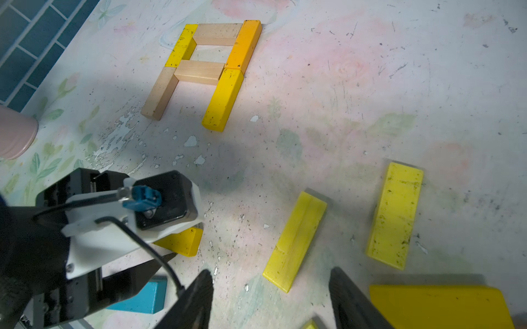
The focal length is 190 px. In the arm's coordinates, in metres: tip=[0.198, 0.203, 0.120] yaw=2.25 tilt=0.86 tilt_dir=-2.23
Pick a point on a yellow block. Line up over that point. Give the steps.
Yellow block: pixel (280, 271)
Where the gripper would land: (291, 261)
Error right in the image ≈ -0.011 m
Error up in the image ≈ -0.009 m
Image right, in the arm's axes = (cos(yaw), sin(yaw)) = (cos(2.25), sin(2.25)) = (-0.628, 0.778)
Image up, in the arm's axes = (-sin(yaw), cos(yaw)) = (-0.778, -0.628)
Move = error right * image right + error up * image up = -0.011 * (-0.628, 0.778) + (-0.009) * (-0.778, -0.628) = (0.014, -0.003) m
New position = tip + move = (0.198, 0.203) + (0.014, -0.003) = (0.212, 0.200) m
Length of the move = sqrt(0.014^2 + (-0.003)^2) = 0.014 m
Lined up to begin with (within 0.02 m)? 0.014 < 0.02, so yes
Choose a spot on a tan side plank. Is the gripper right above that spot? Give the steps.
Tan side plank: pixel (193, 71)
Where the gripper would land: (291, 261)
Error right in the image ≈ -0.149 m
Error up in the image ≈ 0.261 m
Image right, in the arm's axes = (cos(yaw), sin(yaw)) = (cos(2.25), sin(2.25)) = (-0.628, 0.778)
Image up, in the arm's axes = (-sin(yaw), cos(yaw)) = (-0.778, -0.628)
Move = error right * image right + error up * image up = -0.149 * (-0.628, 0.778) + 0.261 * (-0.778, -0.628) = (-0.109, -0.280) m
New position = tip + move = (0.198, 0.203) + (-0.109, -0.280) = (0.089, -0.077) m
Length of the move = sqrt((-0.109)^2 + (-0.280)^2) = 0.300 m
Lined up (within 0.02 m)? 0.300 >= 0.02, so no
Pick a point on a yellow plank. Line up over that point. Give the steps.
Yellow plank: pixel (240, 55)
Where the gripper would land: (291, 261)
Error right in the image ≈ -0.066 m
Error up in the image ≈ 0.270 m
Image right, in the arm's axes = (cos(yaw), sin(yaw)) = (cos(2.25), sin(2.25)) = (-0.628, 0.778)
Image up, in the arm's axes = (-sin(yaw), cos(yaw)) = (-0.778, -0.628)
Move = error right * image right + error up * image up = -0.066 * (-0.628, 0.778) + 0.270 * (-0.778, -0.628) = (-0.169, -0.221) m
New position = tip + move = (0.198, 0.203) + (-0.169, -0.221) = (0.029, -0.018) m
Length of the move = sqrt((-0.169)^2 + (-0.221)^2) = 0.278 m
Lined up to begin with (within 0.02 m)? 0.278 >= 0.02, so no
